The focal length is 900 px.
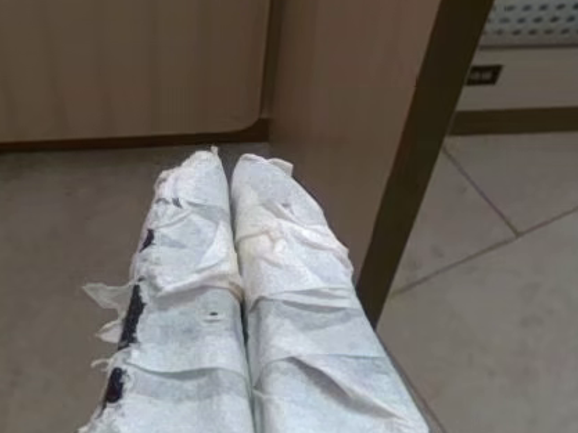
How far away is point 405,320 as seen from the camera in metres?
0.870

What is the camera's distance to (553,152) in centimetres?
100.7

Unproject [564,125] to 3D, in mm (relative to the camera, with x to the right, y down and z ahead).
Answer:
(286, -97, 1017)

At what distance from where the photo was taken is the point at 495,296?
892mm

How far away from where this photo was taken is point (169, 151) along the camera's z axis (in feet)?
3.138

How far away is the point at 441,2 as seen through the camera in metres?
0.263

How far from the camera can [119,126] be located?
0.886 metres

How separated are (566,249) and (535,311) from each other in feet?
0.271

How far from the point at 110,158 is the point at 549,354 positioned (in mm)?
470

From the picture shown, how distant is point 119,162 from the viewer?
93.7 cm

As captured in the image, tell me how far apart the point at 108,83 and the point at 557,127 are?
489 mm

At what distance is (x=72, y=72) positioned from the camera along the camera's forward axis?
2.687 feet

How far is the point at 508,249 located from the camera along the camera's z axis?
0.926 m

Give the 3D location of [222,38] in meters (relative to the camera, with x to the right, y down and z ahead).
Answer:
(-0.063, -0.160, 0.811)

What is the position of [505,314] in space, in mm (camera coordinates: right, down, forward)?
(197, 93, 883)
